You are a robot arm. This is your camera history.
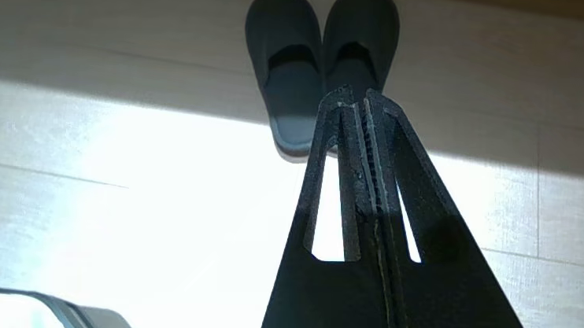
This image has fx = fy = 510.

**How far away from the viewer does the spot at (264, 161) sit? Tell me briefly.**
I'd say 704 mm.

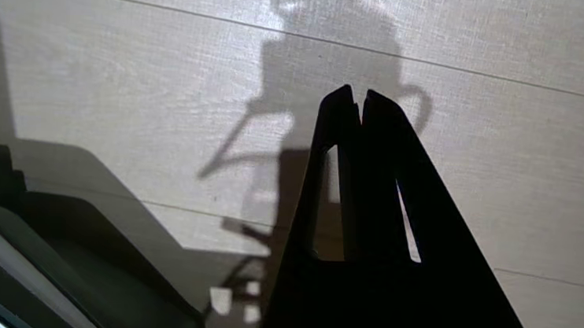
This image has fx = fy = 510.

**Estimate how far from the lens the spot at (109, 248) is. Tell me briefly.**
551 mm or so.

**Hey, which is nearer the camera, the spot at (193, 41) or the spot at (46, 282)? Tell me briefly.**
The spot at (46, 282) is the nearer one.

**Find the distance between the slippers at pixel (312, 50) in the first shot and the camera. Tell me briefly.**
About 697 mm from the camera.

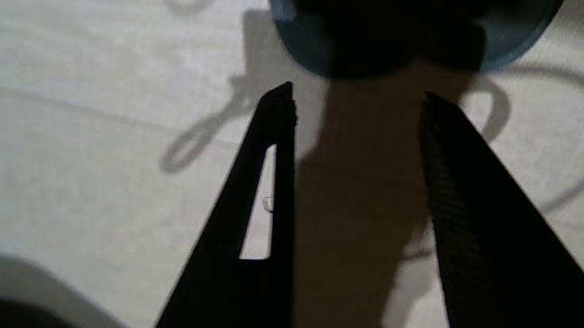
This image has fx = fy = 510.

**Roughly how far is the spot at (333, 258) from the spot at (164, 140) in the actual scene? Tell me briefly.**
Somewhere around 135 mm.

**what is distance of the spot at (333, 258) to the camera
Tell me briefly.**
Maybe 346 mm.

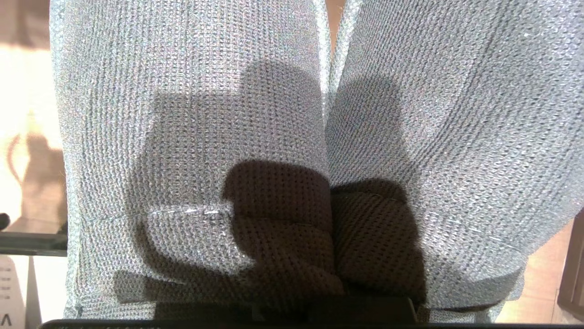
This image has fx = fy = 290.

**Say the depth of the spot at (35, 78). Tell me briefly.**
Its depth is about 543 mm.

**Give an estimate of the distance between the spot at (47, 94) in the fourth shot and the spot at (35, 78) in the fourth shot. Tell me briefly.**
Roughly 36 mm.

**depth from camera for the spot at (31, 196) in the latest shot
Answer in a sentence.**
The camera is 549 mm from the spot at (31, 196) in the latest shot.

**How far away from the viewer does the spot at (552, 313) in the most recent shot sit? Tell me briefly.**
564 mm from the camera.

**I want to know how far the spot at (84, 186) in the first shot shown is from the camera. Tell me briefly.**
Depth: 697 mm.

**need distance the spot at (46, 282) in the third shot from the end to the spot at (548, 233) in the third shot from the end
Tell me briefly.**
Straight line: 464 mm.

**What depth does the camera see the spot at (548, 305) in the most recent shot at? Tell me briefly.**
Estimated at 564 mm.

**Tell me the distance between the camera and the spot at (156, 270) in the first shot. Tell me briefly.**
It's roughly 664 mm from the lens.

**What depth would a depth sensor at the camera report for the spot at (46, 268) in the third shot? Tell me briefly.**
I'd say 384 mm.

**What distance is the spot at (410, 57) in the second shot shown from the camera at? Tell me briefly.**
That's 479 mm.

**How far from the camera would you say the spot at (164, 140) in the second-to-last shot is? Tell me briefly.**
About 305 mm from the camera.

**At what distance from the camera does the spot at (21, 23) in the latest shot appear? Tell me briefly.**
Depth: 539 mm.

